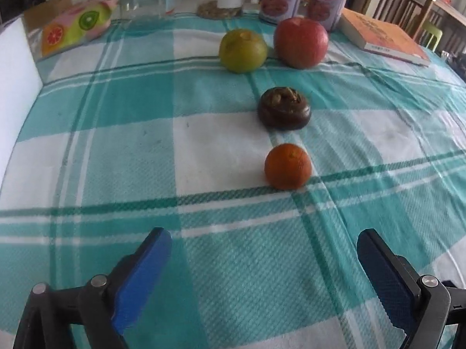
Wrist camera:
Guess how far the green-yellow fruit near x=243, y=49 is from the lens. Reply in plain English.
Roughly 0.216 metres.
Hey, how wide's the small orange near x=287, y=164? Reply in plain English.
I'd put it at 0.032 metres.
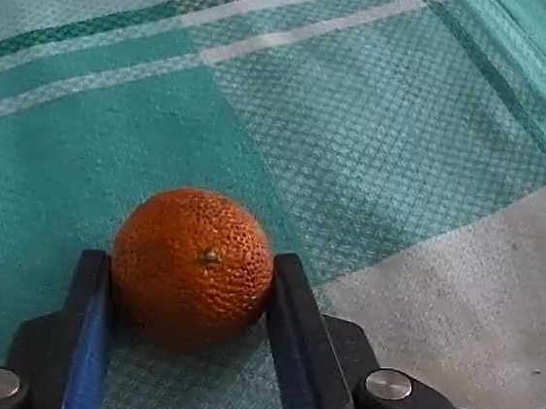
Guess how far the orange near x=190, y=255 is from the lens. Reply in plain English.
Roughly 0.107 metres.
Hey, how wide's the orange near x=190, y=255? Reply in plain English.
I'd put it at 0.031 metres.
